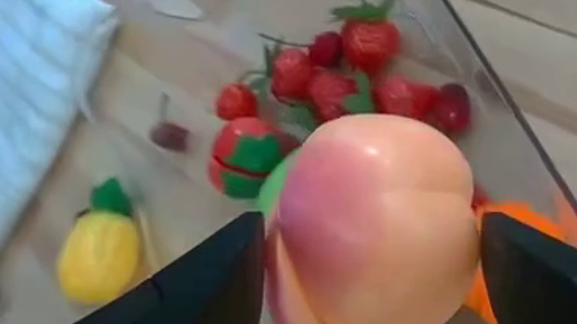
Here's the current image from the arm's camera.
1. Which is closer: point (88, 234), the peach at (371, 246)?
The peach at (371, 246).
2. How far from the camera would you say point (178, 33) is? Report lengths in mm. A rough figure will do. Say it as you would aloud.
Three hundred eighty-four millimetres.
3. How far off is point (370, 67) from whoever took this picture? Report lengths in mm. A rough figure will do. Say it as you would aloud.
Two hundred sixty-nine millimetres.
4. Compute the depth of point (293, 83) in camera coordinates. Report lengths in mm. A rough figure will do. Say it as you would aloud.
Two hundred eighty-four millimetres.
